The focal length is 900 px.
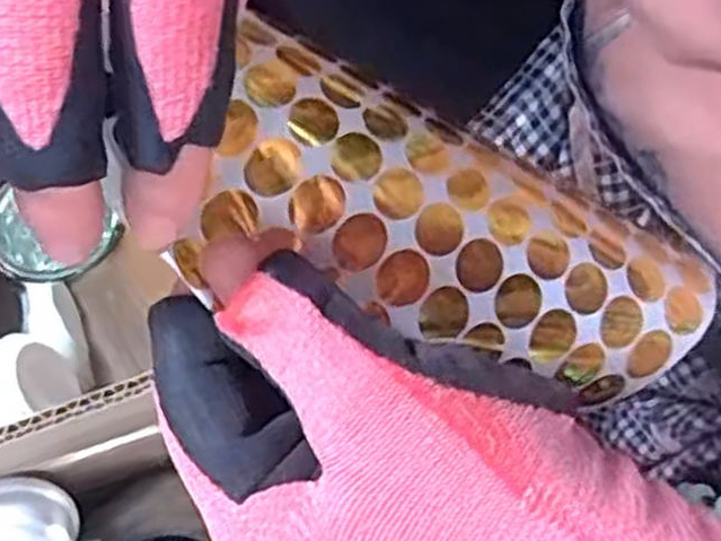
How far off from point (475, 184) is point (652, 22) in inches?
3.67

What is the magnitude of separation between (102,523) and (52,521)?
0.101ft

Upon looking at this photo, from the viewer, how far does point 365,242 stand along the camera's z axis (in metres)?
0.207

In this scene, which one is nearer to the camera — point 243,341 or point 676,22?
point 243,341

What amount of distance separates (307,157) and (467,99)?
0.713 feet

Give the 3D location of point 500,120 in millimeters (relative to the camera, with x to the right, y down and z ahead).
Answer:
(63, -68, 412)

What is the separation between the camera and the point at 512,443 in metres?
0.171

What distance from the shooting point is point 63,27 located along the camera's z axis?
5.55 inches

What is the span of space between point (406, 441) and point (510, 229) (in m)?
0.077

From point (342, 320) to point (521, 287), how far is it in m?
0.061

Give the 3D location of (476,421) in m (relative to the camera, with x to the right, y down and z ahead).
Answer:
(0.022, 0.028, 0.169)

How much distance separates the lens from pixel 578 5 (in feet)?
1.027

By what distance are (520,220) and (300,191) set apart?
0.189 ft

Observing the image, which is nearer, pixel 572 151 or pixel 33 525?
pixel 33 525

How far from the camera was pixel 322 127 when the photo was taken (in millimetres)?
211

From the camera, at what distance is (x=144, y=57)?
0.149 m

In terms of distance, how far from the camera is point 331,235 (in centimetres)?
20.5

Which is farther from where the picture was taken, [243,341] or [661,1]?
[661,1]

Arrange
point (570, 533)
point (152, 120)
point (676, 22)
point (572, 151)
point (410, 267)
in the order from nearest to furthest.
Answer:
point (152, 120) → point (570, 533) → point (410, 267) → point (676, 22) → point (572, 151)

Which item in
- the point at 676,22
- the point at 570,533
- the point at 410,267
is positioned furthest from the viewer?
the point at 676,22

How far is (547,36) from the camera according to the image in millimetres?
399

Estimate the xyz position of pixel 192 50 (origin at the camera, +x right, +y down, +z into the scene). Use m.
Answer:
(-0.028, -0.037, 0.150)

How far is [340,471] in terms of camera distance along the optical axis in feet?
0.556
